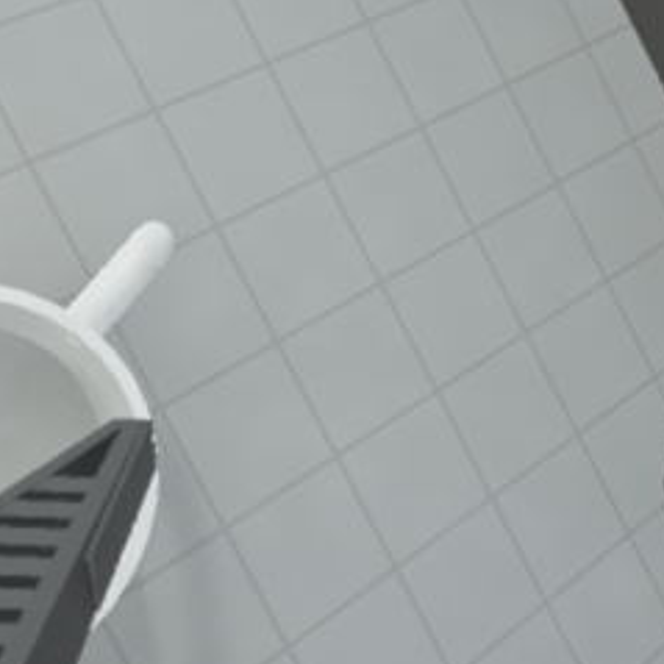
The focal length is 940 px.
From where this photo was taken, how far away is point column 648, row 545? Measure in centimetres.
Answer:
35.8
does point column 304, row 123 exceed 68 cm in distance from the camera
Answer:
No.
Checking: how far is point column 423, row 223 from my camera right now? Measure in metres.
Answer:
0.335
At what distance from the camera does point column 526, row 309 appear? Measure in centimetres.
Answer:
34.7
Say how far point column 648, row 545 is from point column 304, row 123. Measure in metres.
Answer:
0.205
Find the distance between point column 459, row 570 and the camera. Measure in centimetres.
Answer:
33.1
